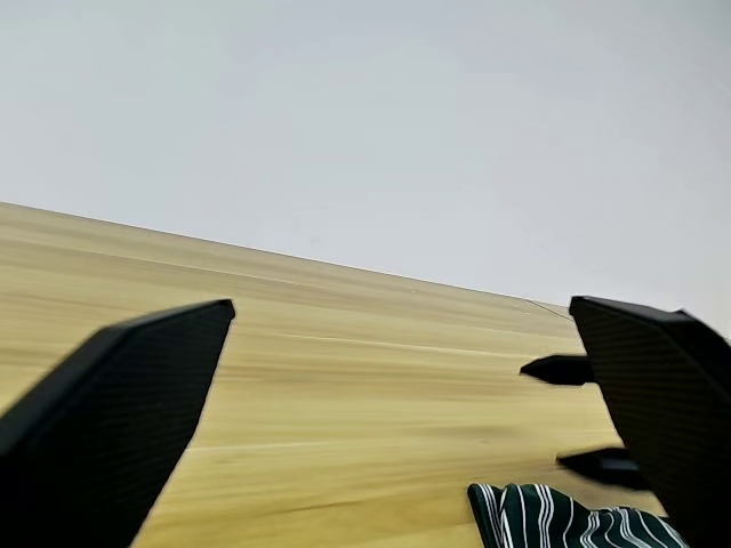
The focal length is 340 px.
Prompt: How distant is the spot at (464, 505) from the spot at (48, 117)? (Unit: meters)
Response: Approximately 0.751 meters.

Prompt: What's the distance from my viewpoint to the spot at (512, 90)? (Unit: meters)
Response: 0.761 meters, roughly.

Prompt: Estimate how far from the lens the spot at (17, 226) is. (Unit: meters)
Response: The camera is 0.493 meters from the spot at (17, 226).

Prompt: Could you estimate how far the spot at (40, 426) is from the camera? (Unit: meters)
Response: Approximately 0.045 meters.

